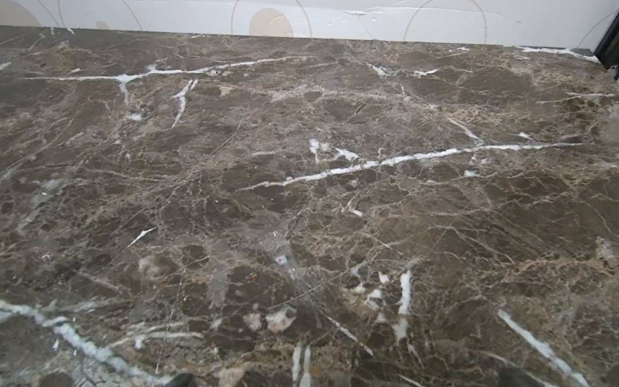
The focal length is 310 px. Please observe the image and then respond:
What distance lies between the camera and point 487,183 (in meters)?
0.217

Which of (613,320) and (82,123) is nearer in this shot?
(613,320)

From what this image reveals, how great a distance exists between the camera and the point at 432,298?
6.65 inches

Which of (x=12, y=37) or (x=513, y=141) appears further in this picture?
(x=12, y=37)

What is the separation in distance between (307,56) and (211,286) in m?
0.254

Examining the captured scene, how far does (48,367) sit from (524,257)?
27.1 centimetres

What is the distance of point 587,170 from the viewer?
8.49 inches

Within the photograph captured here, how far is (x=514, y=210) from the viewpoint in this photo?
0.200 meters

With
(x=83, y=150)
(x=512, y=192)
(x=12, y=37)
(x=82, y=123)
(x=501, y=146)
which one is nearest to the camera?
(x=512, y=192)

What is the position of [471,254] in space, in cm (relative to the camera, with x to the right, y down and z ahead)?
(10.3, 3.6, 18.3)

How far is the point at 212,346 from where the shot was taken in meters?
0.167

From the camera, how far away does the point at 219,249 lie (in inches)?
8.04

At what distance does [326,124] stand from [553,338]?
21.4 cm

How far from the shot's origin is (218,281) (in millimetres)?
191

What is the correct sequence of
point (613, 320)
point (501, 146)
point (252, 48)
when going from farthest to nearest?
point (252, 48)
point (501, 146)
point (613, 320)

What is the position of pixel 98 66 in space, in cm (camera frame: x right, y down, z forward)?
(-21.7, -12.2, 36.0)

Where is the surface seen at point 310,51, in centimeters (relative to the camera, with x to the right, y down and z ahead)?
(0.3, -14.6, 35.6)

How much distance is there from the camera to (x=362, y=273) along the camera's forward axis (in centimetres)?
18.4

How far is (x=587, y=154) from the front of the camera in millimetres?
225

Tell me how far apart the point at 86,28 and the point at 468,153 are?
0.457m

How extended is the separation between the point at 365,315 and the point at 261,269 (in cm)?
6.8

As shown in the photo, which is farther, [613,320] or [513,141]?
[513,141]

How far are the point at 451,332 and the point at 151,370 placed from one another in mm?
157
